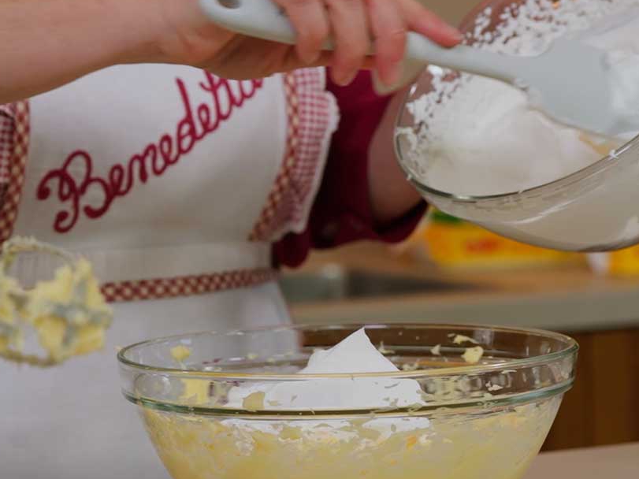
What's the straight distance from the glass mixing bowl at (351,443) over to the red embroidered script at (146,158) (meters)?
0.43
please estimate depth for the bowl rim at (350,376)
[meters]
0.94
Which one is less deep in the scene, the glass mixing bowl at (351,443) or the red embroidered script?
glass mixing bowl
